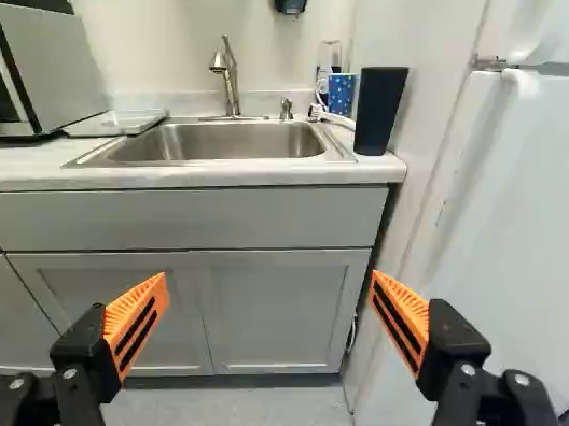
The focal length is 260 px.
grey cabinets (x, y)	278,312
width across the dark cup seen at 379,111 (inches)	3.1
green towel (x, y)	no green towel in view
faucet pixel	232,76
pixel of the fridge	514,231
